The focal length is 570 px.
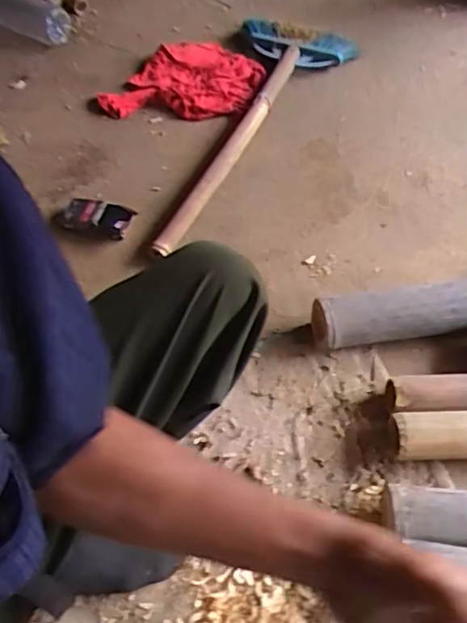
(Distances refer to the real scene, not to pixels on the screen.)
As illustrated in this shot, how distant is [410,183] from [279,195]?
0.250 meters

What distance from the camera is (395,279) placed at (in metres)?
0.942

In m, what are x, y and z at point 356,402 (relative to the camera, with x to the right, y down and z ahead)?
(0.174, 0.128, 0.801)

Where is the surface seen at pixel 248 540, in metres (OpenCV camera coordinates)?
(0.010, 0.161, 0.399)

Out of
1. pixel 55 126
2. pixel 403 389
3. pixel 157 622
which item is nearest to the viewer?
pixel 157 622

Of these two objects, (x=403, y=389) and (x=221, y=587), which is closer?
(x=221, y=587)

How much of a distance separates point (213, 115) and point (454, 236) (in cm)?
50.8

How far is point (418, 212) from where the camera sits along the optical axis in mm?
1019

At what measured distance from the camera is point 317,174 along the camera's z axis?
105.8cm

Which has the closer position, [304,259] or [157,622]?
[157,622]

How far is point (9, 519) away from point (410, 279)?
0.785 metres

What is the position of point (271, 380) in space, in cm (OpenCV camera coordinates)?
(5.4, 9.9, 81.6)

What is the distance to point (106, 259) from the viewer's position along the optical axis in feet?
3.125

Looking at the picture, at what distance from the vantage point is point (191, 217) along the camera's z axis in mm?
937

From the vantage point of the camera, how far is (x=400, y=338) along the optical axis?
0.835 metres

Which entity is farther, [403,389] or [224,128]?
[224,128]

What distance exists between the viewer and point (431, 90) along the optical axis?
1.235m

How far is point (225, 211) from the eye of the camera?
951 millimetres

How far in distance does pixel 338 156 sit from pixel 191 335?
2.305 feet

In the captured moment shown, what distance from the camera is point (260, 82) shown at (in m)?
1.167

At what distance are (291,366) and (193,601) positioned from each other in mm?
337

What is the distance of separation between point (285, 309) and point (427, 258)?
27.0cm

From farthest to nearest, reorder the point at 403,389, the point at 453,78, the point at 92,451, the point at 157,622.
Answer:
the point at 453,78, the point at 403,389, the point at 157,622, the point at 92,451
